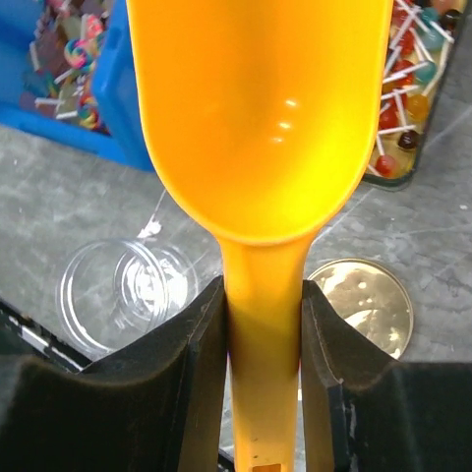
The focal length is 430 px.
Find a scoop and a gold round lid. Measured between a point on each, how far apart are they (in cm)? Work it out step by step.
Scoop: pixel (258, 71), depth ≈ 11.5 cm
Gold round lid: pixel (365, 292), depth ≈ 30.0 cm
Difference in the image plane ≈ 10.7 cm
Depth difference = 30.0 − 11.5 = 18.5 cm
Total distance = √(difference in the image plane² + depth difference²) = √(10.7² + 18.5²) = 21.4 cm
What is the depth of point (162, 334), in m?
0.09
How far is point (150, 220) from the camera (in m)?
0.35
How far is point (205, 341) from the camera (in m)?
0.09
